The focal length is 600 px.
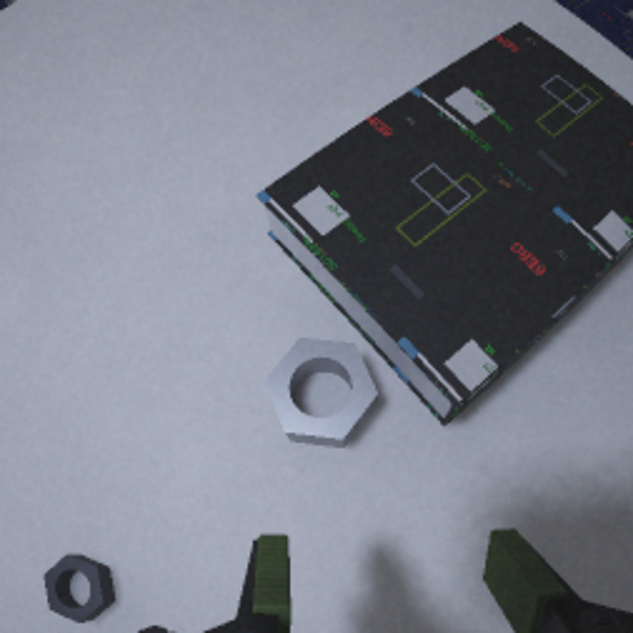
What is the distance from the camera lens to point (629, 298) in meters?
0.254

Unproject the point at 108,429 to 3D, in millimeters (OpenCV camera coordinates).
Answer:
(-91, 49, 250)

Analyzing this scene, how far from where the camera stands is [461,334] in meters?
0.219

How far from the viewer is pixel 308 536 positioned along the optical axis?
227mm

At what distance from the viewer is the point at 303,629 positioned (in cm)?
21.3

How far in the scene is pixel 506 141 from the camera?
9.90 inches

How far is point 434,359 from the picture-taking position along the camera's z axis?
0.217 metres

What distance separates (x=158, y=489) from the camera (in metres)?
0.238

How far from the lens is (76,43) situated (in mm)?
351

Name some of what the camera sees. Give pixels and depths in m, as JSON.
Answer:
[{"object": "nut", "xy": [313, 364], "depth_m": 0.240}, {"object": "book", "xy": [476, 211], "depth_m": 0.239}]
